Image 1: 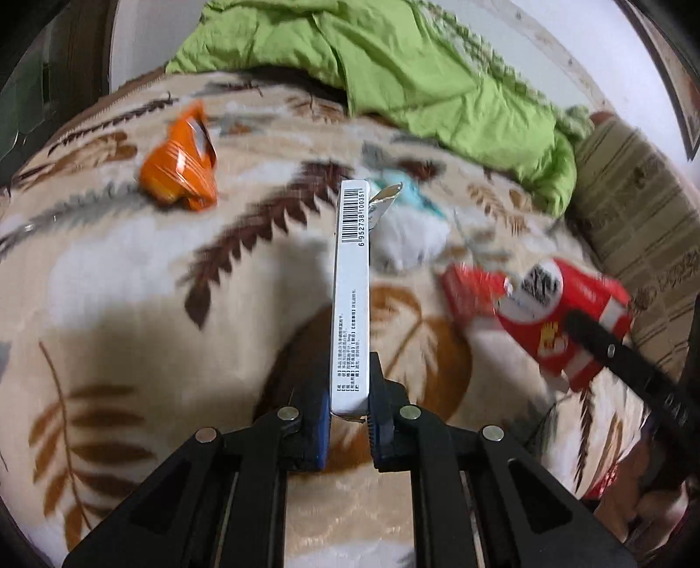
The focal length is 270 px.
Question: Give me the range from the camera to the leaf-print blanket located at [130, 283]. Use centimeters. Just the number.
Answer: 13

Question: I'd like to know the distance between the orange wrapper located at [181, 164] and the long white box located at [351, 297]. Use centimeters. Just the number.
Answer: 16

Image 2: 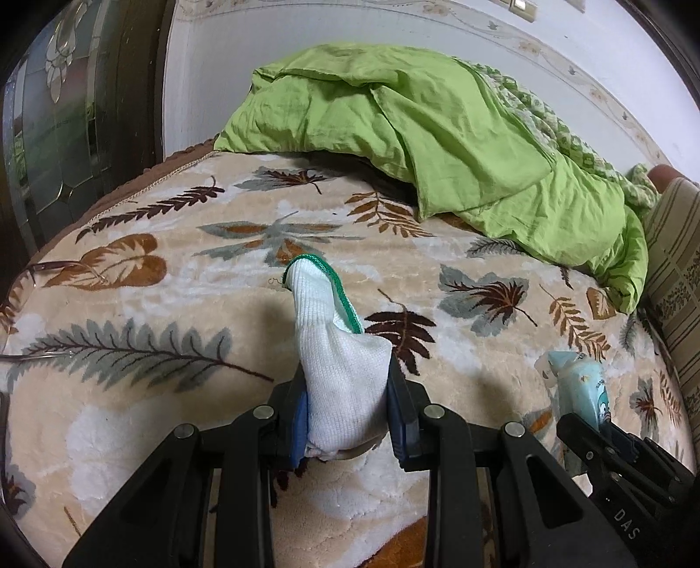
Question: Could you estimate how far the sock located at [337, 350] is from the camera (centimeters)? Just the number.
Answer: 10

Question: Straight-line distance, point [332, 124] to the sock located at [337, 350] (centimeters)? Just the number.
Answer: 40

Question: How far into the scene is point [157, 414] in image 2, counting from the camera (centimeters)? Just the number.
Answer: 12

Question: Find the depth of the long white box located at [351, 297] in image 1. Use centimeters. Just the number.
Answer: 10

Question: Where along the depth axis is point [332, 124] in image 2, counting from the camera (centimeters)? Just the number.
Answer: 37

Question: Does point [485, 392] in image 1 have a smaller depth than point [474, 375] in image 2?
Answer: yes

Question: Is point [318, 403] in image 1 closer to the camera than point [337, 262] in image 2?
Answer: yes

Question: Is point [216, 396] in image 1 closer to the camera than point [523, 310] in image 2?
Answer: yes

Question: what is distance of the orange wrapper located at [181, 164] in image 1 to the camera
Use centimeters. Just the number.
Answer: 15

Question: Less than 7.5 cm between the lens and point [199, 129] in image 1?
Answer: no

